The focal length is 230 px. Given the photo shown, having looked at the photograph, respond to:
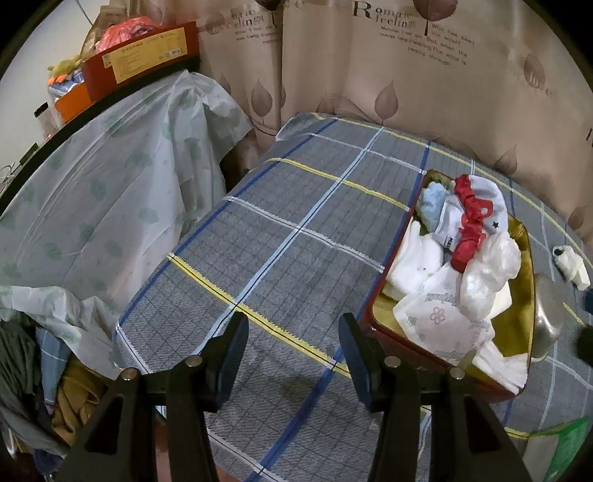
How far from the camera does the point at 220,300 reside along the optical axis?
208mm

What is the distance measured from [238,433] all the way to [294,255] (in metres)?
0.177

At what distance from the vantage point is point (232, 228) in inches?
10.23

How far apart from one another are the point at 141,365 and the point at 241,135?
70.9cm

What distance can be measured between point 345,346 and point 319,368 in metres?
0.083

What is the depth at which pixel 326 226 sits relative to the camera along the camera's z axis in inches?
10.14

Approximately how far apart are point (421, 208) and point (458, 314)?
0.139m

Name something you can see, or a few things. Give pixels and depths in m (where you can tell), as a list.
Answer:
- checked desk cover (277, 240): 0.248 m
- gold-lined tray (519, 322)

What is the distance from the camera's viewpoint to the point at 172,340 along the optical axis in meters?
0.184

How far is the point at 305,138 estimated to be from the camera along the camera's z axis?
15.08 inches

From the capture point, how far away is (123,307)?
1.796ft

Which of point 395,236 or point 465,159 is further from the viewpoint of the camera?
point 465,159

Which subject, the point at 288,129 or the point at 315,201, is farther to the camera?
the point at 288,129

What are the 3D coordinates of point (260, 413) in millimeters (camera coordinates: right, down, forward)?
(-25, 123, 145)

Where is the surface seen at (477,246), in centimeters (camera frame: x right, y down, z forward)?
(17.5, -0.8, 16.4)

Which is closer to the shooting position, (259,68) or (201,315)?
(201,315)

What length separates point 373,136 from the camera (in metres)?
0.385

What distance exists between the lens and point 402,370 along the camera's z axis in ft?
0.223
